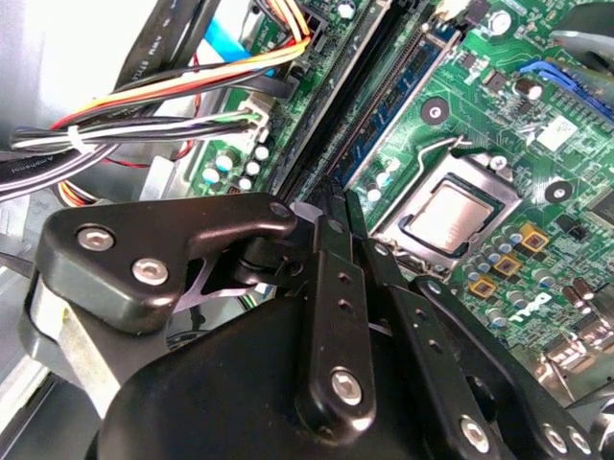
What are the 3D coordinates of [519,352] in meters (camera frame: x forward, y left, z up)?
(0.240, -0.136, -0.080)

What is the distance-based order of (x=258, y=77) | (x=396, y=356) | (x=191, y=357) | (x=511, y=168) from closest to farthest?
(x=191, y=357), (x=396, y=356), (x=258, y=77), (x=511, y=168)

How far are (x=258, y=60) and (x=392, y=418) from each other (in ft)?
0.34

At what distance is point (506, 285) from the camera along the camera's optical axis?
0.21 meters

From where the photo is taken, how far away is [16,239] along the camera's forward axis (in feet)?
0.53

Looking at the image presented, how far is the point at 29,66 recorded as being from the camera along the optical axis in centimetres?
18.0

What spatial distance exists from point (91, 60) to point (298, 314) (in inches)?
6.55

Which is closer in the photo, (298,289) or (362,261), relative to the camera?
(298,289)

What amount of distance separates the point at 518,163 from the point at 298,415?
160 mm

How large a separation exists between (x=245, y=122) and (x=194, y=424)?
0.369 ft

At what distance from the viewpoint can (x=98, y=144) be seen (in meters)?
0.13

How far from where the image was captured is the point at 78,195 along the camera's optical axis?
175 millimetres

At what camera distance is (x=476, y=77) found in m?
0.15

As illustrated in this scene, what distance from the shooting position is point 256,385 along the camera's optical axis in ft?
0.21

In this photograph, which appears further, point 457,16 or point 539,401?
point 457,16

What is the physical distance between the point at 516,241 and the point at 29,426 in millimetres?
261

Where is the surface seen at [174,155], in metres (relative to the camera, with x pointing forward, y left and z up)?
(0.196, 0.068, 0.037)

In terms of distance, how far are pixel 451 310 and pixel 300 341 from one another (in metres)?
0.06

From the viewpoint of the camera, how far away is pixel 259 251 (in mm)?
111

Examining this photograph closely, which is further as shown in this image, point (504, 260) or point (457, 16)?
point (504, 260)

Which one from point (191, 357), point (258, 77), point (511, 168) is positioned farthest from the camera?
point (511, 168)

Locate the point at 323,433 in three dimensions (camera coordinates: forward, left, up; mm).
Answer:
(61, -3, -34)

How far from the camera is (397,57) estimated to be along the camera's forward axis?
0.491 ft
